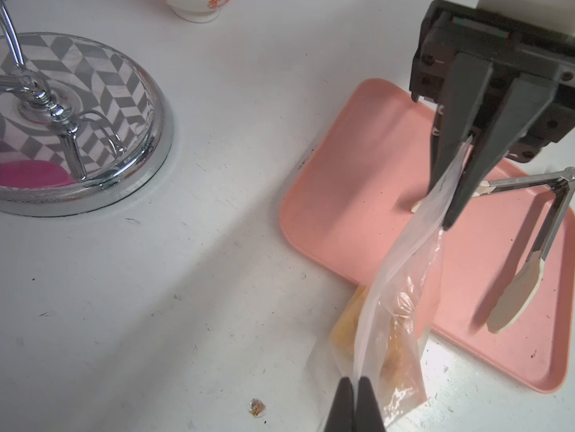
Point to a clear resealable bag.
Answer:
(400, 269)

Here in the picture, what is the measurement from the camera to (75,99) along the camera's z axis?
25.0cm

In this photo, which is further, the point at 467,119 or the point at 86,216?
the point at 86,216

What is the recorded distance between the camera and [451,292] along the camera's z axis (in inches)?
8.80

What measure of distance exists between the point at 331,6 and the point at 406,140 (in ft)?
0.664

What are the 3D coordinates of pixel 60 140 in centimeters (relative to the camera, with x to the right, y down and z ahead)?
(-16.6, -5.1, 24.1)

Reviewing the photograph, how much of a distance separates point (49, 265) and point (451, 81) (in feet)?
0.950

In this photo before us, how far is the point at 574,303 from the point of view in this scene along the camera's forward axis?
0.225m

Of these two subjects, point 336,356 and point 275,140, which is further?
point 275,140

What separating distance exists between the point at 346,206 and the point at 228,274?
12.0 centimetres

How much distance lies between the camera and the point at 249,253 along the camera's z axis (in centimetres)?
23.3

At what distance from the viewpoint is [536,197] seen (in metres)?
0.264

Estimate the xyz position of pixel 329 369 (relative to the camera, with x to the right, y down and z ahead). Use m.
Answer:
(0.034, 0.115, 0.202)

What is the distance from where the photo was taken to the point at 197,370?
20.1 centimetres

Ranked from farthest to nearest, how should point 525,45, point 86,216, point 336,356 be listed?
1. point 86,216
2. point 336,356
3. point 525,45

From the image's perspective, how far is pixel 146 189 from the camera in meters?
0.251

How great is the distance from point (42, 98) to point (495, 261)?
41.3cm

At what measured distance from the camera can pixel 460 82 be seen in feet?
0.413
